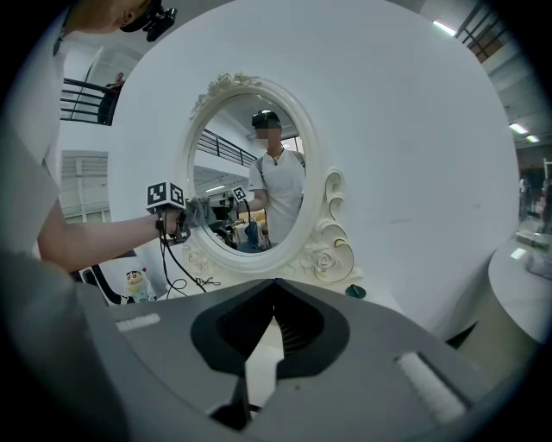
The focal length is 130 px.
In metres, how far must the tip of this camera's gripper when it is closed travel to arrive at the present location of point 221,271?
0.428

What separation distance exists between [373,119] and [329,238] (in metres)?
0.353

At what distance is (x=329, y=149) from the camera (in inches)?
11.79

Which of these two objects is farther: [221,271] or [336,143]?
[221,271]

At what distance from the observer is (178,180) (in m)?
0.439

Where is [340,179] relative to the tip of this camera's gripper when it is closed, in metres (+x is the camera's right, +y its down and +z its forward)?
(0.162, -0.145, 0.185)

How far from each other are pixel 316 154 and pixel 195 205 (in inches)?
16.80

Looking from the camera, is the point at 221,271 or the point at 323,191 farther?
the point at 221,271

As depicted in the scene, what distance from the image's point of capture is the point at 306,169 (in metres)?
0.309

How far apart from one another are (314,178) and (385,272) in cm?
36.0

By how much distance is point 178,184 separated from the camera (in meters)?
0.441

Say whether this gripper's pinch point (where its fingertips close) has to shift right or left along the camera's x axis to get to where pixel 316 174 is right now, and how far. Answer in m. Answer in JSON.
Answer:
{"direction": "right", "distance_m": 0.105}

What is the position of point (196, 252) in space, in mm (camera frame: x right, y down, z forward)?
(-325, 144, 471)

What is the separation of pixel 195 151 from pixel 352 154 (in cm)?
57.0

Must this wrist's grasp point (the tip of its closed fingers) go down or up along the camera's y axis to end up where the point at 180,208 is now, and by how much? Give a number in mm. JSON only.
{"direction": "up", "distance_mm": 75}

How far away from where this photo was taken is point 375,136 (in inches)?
10.43

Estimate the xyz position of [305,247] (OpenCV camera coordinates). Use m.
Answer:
(0.081, 0.084, 0.348)

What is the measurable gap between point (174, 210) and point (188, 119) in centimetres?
38.1

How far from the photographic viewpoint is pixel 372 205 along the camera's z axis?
30.0 centimetres

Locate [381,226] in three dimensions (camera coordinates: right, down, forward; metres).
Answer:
(0.290, 0.027, 0.302)

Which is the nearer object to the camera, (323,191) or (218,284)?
(323,191)

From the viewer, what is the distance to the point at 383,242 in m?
0.306

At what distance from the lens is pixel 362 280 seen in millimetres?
320

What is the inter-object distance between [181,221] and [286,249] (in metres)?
0.306

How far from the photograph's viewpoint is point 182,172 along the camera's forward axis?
17.30 inches
